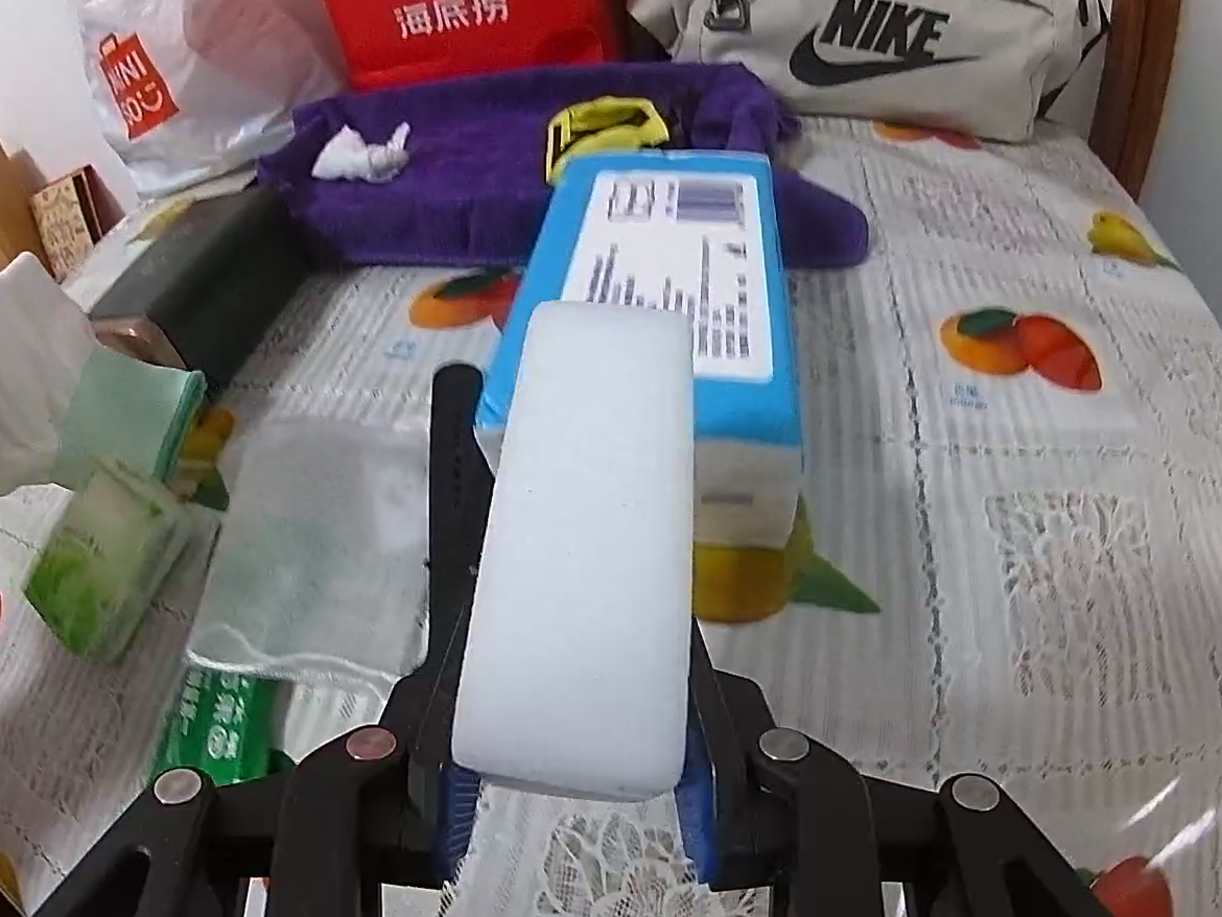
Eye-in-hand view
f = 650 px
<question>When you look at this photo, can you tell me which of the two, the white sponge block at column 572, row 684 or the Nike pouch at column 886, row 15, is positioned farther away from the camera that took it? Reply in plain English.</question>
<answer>Between the white sponge block at column 572, row 684 and the Nike pouch at column 886, row 15, the object deeper in the scene is the Nike pouch.</answer>
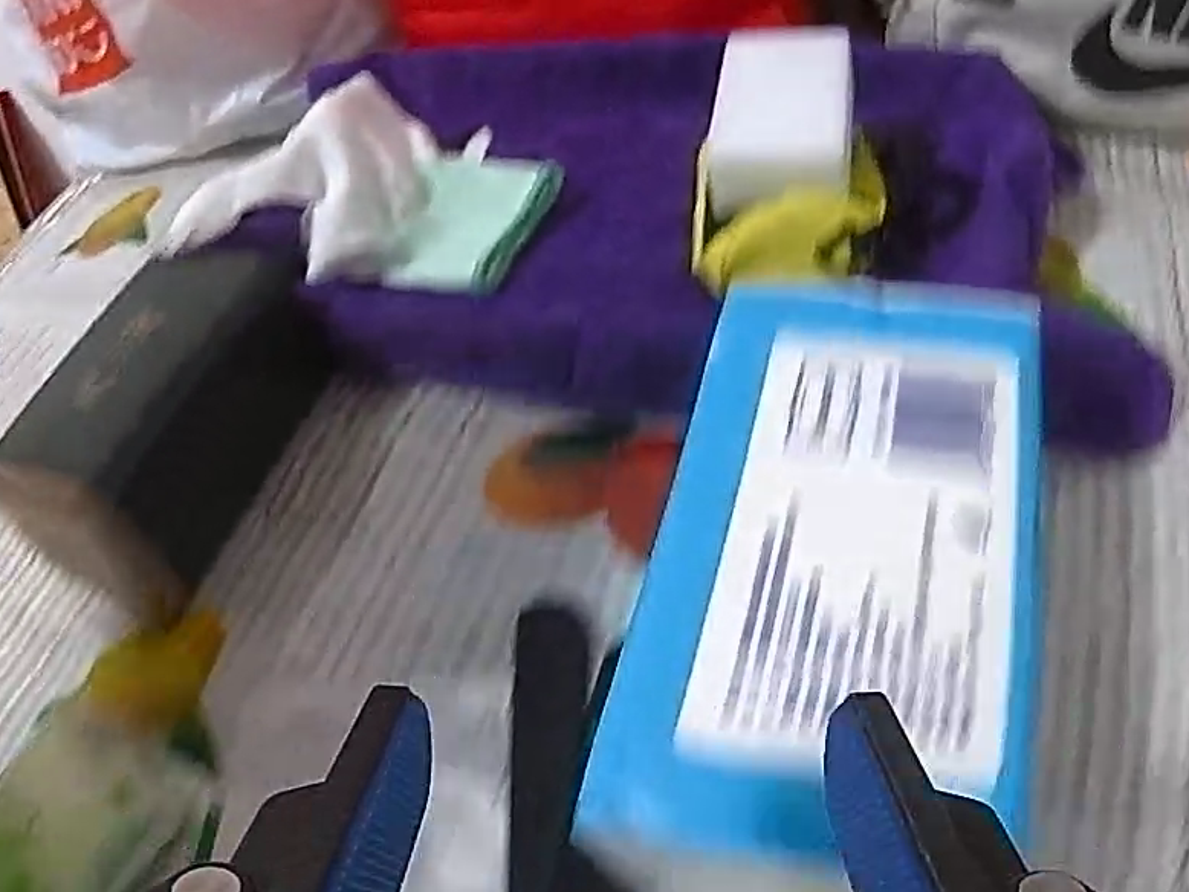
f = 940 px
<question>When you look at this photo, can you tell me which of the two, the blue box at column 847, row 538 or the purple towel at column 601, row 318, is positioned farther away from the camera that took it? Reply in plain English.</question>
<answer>Between the blue box at column 847, row 538 and the purple towel at column 601, row 318, the object deeper in the scene is the purple towel.</answer>
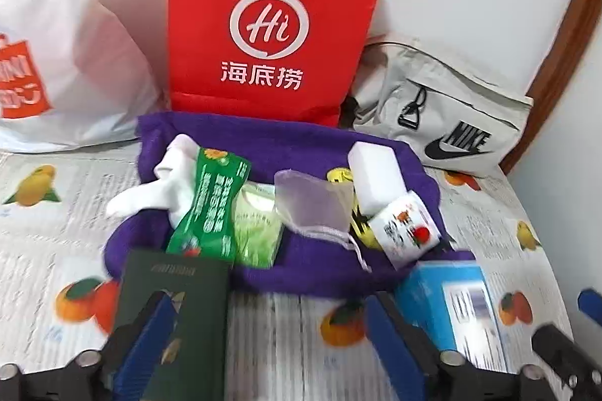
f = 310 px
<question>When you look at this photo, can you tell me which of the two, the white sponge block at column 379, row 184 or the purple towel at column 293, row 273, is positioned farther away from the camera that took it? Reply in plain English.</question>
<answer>Between the white sponge block at column 379, row 184 and the purple towel at column 293, row 273, the object deeper in the scene is the white sponge block.</answer>
